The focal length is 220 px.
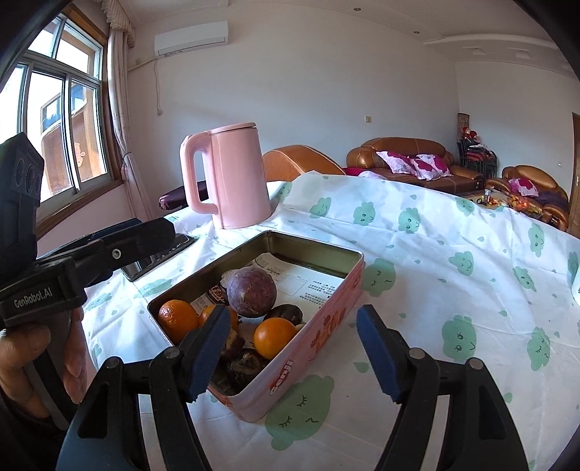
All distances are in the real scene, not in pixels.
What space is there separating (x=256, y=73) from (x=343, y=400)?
269.3 cm

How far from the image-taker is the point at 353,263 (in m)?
0.25

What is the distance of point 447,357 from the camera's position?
0.15 meters

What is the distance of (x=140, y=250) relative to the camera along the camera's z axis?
3.83 inches

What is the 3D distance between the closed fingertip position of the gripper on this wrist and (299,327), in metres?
0.06

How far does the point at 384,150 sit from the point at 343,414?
9.519 feet

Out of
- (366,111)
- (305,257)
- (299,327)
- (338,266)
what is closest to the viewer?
(299,327)

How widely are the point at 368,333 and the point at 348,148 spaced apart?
2907 millimetres

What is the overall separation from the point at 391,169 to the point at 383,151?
0.31 metres

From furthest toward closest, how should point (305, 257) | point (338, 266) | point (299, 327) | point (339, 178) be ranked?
point (339, 178) → point (305, 257) → point (338, 266) → point (299, 327)

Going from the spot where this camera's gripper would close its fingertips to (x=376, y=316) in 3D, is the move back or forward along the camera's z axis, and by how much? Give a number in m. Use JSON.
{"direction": "back", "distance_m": 0.030}

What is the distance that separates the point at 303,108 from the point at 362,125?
843 mm

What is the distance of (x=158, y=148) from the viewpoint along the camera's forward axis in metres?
1.84

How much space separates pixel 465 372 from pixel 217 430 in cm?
16.8

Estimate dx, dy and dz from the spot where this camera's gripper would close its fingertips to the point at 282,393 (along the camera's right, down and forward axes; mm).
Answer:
(-9, 76, 19)

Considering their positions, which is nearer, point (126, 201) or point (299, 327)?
point (299, 327)

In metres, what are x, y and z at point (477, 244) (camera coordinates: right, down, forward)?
(0.325, -0.009, 0.293)

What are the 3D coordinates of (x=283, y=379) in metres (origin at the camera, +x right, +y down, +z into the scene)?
(-0.007, 0.094, 0.142)

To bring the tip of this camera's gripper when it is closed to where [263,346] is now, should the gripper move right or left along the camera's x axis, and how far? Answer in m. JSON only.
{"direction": "left", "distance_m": 0.023}

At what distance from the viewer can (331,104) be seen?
2268 mm

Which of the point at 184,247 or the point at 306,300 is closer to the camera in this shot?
the point at 306,300

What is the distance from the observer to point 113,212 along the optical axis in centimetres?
140.6

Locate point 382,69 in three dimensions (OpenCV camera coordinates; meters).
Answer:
(1.266, -2.548, 2.184)

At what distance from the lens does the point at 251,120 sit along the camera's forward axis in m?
2.08

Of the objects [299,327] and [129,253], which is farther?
[299,327]

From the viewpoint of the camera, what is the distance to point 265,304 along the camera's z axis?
0.20 meters

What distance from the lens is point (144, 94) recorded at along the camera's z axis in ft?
4.93
